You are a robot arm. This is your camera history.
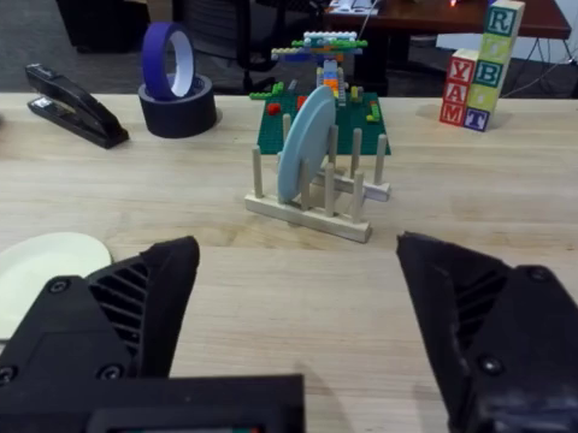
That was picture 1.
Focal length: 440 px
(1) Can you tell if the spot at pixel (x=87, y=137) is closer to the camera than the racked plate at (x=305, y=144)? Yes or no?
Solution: no
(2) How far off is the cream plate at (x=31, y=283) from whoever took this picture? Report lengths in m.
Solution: 0.374 m
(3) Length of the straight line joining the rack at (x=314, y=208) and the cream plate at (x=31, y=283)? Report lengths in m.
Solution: 0.255 m
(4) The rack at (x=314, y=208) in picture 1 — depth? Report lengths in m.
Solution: 0.425 m
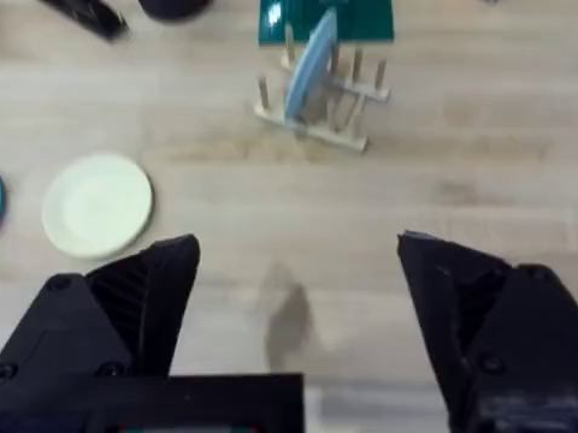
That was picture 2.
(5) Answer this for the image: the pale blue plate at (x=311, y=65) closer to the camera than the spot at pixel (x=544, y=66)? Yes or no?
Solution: yes
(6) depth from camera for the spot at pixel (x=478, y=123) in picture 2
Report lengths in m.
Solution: 0.473 m
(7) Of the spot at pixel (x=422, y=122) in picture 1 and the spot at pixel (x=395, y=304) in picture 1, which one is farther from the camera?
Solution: the spot at pixel (x=422, y=122) in picture 1
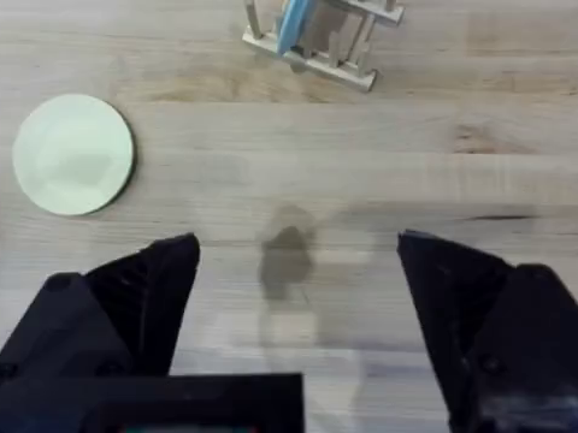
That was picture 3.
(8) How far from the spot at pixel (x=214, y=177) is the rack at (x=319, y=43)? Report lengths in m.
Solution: 0.159 m
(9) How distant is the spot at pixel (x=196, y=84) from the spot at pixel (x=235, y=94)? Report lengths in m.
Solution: 0.038 m
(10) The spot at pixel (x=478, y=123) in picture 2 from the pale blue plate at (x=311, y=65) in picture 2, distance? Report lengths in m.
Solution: 0.208 m
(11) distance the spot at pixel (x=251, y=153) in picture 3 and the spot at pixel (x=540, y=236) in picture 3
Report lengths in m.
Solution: 0.273 m
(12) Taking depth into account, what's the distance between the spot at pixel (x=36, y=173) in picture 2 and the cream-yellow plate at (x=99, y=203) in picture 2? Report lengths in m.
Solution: 0.088 m
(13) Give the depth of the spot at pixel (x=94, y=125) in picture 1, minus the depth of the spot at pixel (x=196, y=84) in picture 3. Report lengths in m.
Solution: 0.129 m
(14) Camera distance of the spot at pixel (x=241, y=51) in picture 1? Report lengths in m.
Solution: 1.857 m
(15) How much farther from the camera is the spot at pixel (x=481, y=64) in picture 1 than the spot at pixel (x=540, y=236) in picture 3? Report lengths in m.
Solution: 0.120 m
